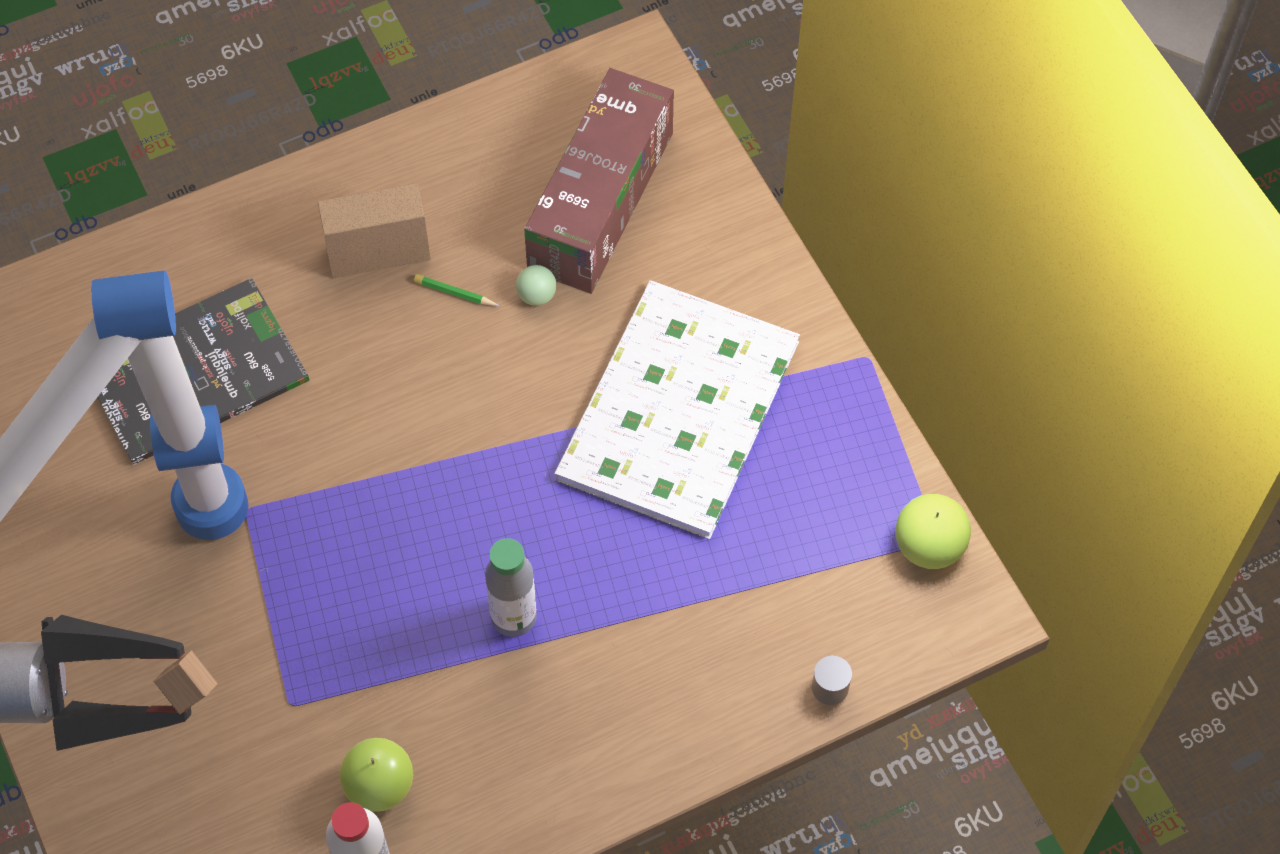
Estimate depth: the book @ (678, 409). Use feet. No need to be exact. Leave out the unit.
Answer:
7
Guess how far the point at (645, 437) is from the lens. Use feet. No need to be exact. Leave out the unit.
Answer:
7
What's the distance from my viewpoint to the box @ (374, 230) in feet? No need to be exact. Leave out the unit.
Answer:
7
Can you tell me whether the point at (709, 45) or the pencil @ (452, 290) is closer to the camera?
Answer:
pencil @ (452, 290)
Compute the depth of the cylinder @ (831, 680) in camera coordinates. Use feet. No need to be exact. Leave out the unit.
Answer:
7
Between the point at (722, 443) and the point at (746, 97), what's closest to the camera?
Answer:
point at (722, 443)
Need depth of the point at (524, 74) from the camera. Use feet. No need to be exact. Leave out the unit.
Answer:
8
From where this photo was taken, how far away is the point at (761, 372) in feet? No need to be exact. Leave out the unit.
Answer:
7
